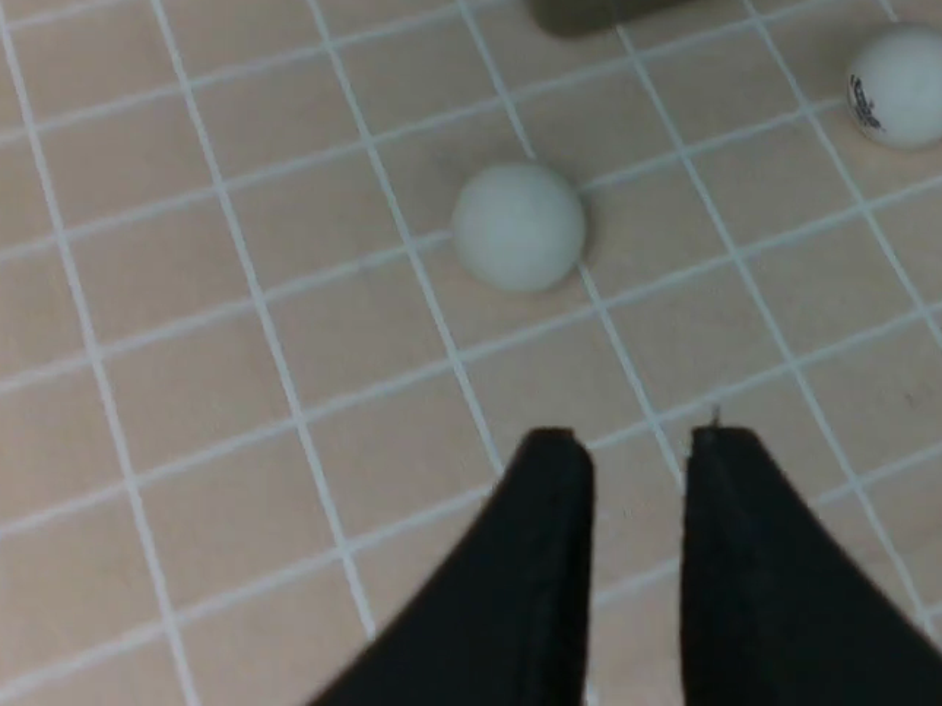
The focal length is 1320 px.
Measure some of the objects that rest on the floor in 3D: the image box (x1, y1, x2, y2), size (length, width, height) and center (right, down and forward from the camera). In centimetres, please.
1. white ball: [451, 162, 587, 294], [3.7, 3.1, 3.4], [1.5, -3.5, 39.7] cm

